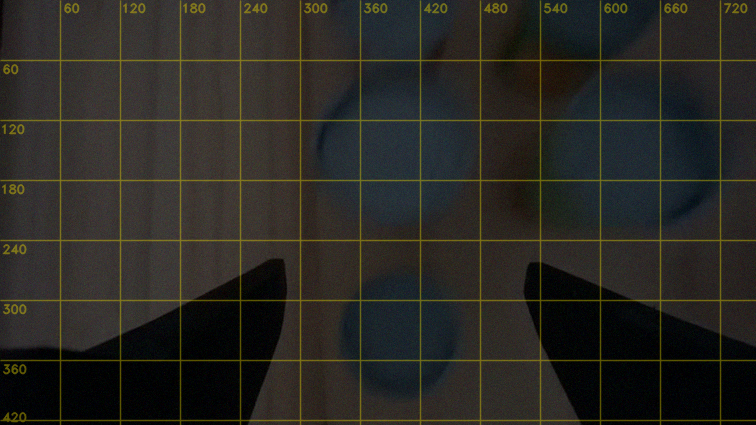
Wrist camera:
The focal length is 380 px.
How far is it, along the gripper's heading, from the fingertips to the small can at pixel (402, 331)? 6.7cm
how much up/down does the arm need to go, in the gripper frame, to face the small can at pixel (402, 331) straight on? Down by 6.7cm
